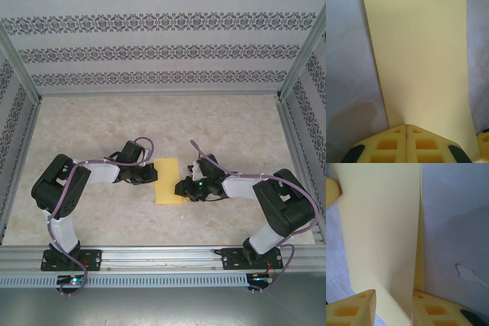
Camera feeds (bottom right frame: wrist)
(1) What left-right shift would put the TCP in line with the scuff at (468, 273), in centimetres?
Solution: Right 3.4 centimetres
